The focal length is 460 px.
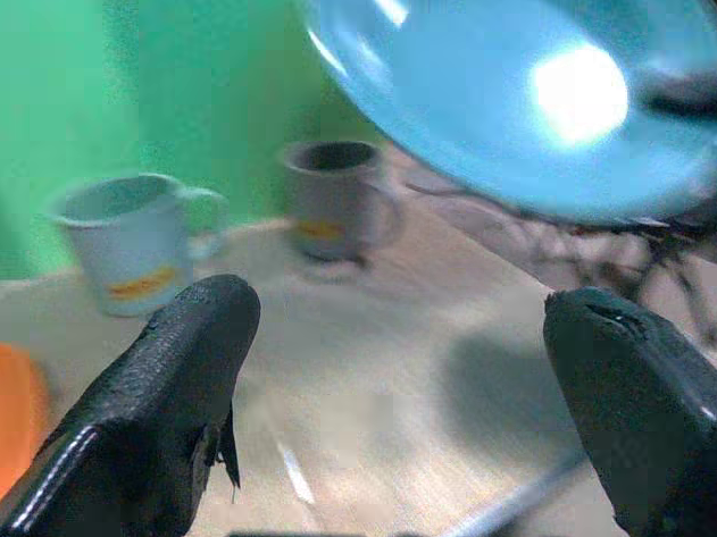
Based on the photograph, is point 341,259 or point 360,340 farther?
point 341,259

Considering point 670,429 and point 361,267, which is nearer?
point 670,429

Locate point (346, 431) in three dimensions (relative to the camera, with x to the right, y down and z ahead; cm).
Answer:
(-0.7, 8.8, 24.8)

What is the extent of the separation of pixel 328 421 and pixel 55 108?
0.980 feet

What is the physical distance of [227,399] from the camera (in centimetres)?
8.5

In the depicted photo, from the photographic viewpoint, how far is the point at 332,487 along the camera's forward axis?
0.221 meters

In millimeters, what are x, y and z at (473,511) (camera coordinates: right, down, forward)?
(53, 112, 211)

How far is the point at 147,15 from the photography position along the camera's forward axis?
0.334 m

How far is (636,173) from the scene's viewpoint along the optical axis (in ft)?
0.711

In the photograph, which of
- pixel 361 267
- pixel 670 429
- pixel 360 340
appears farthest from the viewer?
pixel 361 267

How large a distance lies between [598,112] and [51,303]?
0.390m

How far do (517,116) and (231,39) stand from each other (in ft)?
0.811

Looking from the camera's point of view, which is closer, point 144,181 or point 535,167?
point 535,167

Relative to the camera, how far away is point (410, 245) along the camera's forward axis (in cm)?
42.0

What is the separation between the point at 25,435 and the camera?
9.11 inches

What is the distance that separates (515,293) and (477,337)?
67 millimetres

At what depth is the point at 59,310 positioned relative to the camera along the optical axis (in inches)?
13.34

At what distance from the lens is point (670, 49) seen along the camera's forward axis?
25.4 cm

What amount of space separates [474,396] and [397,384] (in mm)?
45

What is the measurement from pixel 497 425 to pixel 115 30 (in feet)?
1.206

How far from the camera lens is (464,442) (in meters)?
0.242

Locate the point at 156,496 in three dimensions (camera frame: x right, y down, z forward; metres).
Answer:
(-0.028, 0.031, 0.062)

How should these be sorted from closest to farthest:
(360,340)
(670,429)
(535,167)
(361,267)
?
(670,429), (535,167), (360,340), (361,267)
